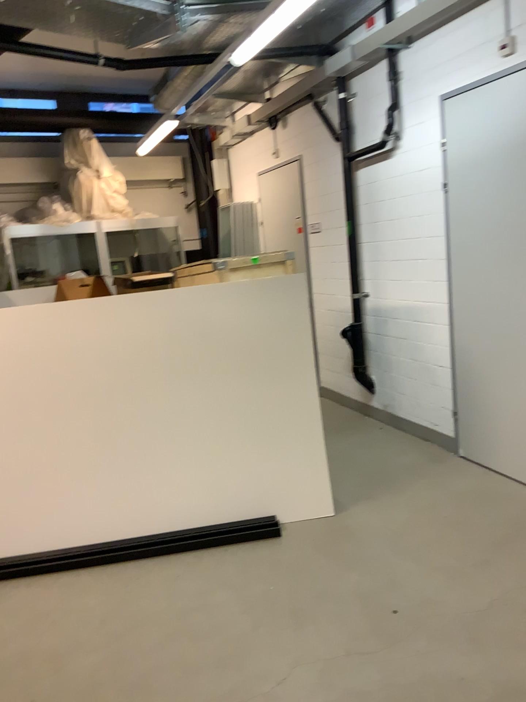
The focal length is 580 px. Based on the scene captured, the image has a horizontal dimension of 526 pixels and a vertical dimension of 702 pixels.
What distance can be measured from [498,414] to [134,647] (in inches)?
96.3

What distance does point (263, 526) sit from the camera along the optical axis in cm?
318

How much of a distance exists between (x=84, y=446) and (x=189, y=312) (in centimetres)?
95

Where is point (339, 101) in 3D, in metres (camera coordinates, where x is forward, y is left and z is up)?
(4.63, -0.62, 1.92)

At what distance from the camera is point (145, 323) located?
3.25m

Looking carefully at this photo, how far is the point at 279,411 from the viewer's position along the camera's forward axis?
10.9ft

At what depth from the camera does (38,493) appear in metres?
3.23

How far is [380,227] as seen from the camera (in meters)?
4.45

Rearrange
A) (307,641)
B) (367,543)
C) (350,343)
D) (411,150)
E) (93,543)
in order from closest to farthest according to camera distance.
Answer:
(307,641) < (367,543) < (93,543) < (411,150) < (350,343)

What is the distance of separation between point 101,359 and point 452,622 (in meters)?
2.16

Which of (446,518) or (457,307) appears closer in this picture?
(446,518)

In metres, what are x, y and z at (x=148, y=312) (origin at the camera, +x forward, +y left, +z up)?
(3.24, 0.63, 0.17)

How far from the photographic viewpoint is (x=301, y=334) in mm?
3301

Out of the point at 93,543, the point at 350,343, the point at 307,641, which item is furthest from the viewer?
the point at 350,343

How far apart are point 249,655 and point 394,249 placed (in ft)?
9.79

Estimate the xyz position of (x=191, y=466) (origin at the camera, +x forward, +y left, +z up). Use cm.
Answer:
(330, 40, -70)

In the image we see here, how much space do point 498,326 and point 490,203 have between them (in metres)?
0.72

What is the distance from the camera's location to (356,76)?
175 inches

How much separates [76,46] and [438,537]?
3474 mm

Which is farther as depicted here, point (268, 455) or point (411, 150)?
point (411, 150)

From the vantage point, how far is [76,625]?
256cm

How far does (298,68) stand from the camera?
486cm
